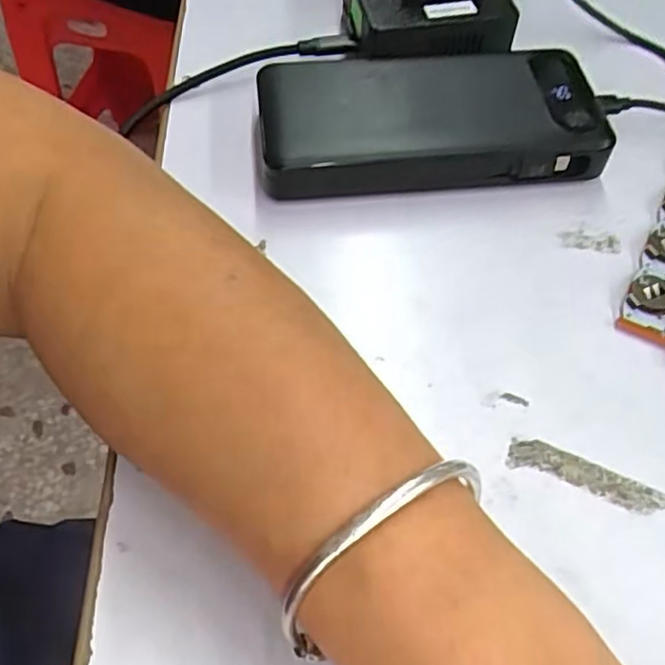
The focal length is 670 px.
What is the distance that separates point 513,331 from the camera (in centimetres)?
27.4

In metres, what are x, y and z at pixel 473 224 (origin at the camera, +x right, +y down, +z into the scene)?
(0.065, -0.050, 0.308)

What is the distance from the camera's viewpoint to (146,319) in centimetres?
19.0

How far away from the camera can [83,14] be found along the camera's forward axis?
897mm

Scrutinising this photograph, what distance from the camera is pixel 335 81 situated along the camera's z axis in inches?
12.57

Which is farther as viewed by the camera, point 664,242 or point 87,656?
point 664,242

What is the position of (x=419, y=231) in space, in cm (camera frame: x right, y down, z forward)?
(4.0, -4.7, 30.8)

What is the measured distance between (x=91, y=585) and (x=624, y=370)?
0.681ft

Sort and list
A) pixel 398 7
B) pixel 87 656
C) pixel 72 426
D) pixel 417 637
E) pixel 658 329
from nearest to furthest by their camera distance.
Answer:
pixel 417 637, pixel 87 656, pixel 658 329, pixel 398 7, pixel 72 426

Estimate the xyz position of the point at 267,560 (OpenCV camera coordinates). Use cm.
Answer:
(-1.7, 6.0, 17.6)

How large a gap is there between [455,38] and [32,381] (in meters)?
1.00

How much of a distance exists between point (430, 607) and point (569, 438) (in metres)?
0.11

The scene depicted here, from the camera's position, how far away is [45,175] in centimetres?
19.5

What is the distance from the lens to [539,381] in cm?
25.9

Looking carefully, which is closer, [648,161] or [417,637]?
[417,637]

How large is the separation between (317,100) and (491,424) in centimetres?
16.8

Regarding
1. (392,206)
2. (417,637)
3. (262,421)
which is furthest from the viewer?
(392,206)

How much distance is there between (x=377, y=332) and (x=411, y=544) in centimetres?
11.8

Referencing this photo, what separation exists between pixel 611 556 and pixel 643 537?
1.4 centimetres

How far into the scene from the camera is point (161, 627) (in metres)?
0.20

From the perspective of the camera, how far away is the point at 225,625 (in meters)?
0.20

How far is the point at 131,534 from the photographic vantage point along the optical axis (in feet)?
0.72

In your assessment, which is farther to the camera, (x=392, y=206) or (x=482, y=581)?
(x=392, y=206)
